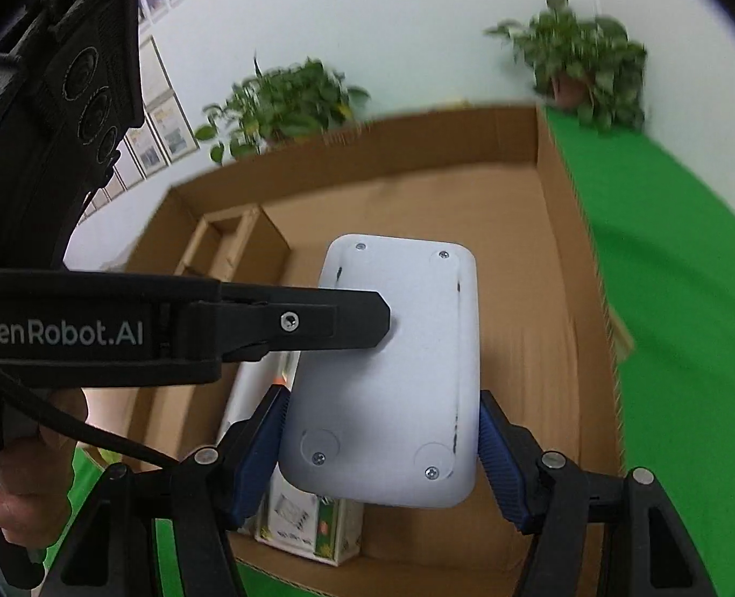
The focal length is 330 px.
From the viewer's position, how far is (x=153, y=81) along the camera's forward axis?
102.5 centimetres

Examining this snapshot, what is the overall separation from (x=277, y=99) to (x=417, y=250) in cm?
103.0

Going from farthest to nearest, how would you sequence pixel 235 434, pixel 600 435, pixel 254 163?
pixel 254 163, pixel 600 435, pixel 235 434

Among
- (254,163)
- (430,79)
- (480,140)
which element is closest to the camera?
(480,140)

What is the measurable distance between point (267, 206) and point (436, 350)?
329mm

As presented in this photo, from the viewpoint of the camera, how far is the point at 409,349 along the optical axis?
0.113 m

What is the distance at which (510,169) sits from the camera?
27.1cm

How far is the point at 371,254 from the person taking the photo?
0.133m

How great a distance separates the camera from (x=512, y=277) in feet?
0.729

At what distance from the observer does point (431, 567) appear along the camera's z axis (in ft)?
0.466

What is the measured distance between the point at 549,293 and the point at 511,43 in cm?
102.6

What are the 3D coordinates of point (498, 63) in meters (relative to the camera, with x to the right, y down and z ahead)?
(0.417, -0.766, 0.810)

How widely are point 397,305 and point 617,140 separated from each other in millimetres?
736

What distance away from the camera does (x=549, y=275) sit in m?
0.212

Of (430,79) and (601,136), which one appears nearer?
(601,136)

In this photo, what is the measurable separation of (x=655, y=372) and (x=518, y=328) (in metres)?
0.134

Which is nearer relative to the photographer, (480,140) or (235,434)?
(235,434)

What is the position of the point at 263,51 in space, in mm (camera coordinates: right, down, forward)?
(-389, -904, 915)

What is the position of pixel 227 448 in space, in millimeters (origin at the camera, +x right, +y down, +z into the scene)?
(-40, 42, 80)

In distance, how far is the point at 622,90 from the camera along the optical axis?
1.607 ft

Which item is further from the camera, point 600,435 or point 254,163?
point 254,163

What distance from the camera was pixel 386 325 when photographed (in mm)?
110

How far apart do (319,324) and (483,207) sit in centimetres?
22.0
